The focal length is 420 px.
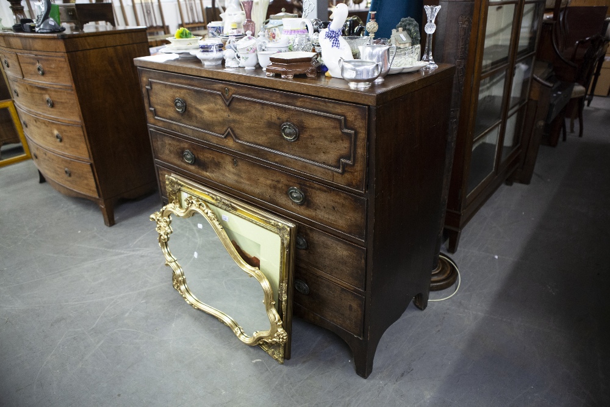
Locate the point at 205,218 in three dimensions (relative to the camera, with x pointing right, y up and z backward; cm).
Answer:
(-42, -6, -177)

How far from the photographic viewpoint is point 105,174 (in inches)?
105

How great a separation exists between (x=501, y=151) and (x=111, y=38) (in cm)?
246

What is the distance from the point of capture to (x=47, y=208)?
297 cm

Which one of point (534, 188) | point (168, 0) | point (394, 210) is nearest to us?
point (394, 210)

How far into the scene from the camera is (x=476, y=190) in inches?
94.0

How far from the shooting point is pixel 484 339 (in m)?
1.79

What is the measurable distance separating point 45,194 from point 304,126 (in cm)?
272

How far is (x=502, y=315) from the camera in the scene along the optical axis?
192 centimetres

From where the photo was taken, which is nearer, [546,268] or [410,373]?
[410,373]

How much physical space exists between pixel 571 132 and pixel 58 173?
4.55m

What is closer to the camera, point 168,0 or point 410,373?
point 410,373

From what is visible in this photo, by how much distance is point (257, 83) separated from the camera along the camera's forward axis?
4.52ft

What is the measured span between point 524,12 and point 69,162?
2855 mm

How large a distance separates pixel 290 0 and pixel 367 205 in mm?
1445

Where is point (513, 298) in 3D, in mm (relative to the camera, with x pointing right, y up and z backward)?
(1007, -459, -2016)

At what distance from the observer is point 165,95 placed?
1781 mm

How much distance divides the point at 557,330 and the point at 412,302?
619 millimetres

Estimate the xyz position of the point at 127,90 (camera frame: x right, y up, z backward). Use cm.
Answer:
(-111, 71, -263)

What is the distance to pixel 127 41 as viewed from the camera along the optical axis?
251 centimetres

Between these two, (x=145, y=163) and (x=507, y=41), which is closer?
(x=507, y=41)

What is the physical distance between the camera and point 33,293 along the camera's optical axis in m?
2.16

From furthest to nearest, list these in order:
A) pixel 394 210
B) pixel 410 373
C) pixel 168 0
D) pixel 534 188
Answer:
pixel 168 0
pixel 534 188
pixel 410 373
pixel 394 210
